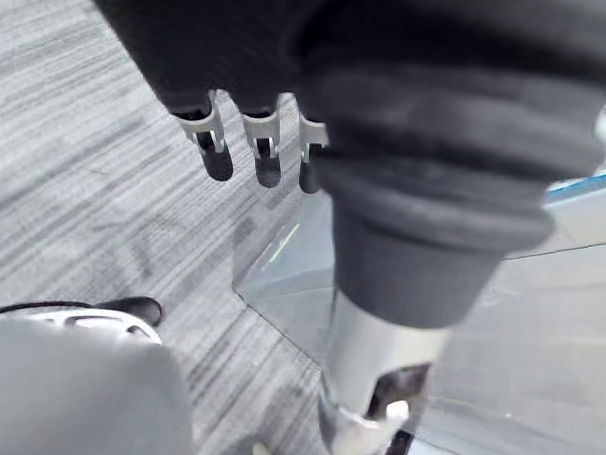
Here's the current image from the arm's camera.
Looking through the camera, the spot at pixel (231, 248) is about 65 cm away.
The range from the camera to the spot at pixel (471, 7) is 4 cm.
Comparing how far the spot at pixel (213, 279) and the spot at pixel (424, 307) are from the camera, the farther is the spot at pixel (213, 279).
